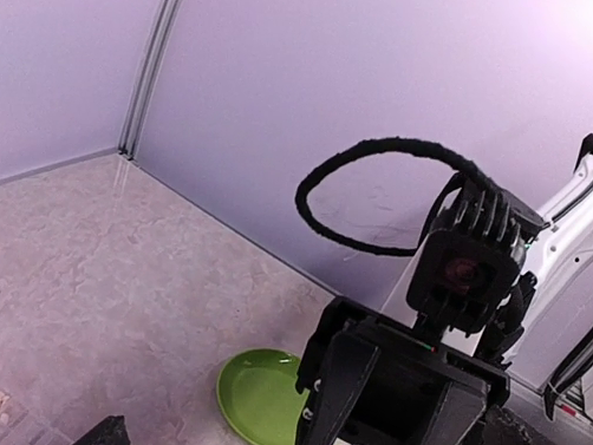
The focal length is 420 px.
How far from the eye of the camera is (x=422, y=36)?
1.949ft

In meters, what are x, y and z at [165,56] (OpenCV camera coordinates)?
(-0.271, -0.347, 0.794)

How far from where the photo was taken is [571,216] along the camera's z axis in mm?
322

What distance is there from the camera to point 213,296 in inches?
22.88

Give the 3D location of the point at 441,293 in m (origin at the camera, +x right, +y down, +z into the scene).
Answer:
(0.054, 0.026, 0.149)

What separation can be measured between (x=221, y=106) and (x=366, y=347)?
689 millimetres

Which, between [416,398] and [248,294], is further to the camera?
[248,294]

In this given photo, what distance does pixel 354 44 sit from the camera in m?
0.642

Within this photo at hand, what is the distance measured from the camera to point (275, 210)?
79.6cm

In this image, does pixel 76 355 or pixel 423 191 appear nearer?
pixel 76 355

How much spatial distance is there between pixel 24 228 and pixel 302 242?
49.2 cm

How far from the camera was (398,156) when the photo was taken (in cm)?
67.0

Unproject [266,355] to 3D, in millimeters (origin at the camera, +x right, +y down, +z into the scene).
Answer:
(-38, 166, 503)

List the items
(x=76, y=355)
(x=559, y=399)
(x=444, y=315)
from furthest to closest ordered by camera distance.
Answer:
(x=559, y=399) → (x=76, y=355) → (x=444, y=315)

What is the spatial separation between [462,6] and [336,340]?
59.2cm

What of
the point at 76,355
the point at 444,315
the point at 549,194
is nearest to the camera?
the point at 444,315

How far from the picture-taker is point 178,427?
0.384 meters

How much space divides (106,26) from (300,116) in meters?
0.395

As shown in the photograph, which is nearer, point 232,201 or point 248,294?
point 248,294

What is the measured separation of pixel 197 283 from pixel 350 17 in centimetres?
48.8

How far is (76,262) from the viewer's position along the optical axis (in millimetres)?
518

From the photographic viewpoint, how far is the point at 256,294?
2.044 feet

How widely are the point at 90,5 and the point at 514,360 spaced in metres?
0.993
